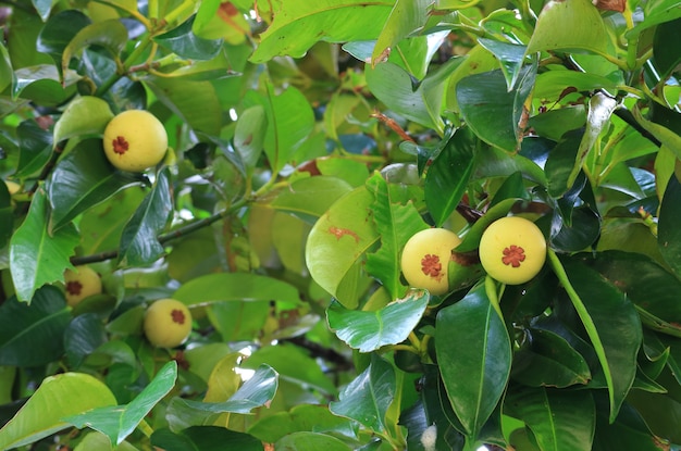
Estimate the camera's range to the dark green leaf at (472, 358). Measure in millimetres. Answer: Somewhere near 1172 millimetres.
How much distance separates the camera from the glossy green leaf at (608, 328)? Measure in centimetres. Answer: Looks like 117.7 centimetres.
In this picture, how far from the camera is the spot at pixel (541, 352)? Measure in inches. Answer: Maybe 48.1 inches.
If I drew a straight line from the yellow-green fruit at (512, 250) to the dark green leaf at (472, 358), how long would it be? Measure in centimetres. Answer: Straight line: 10.1 centimetres.
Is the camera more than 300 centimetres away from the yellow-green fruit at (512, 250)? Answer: no
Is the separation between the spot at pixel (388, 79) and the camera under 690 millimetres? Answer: no
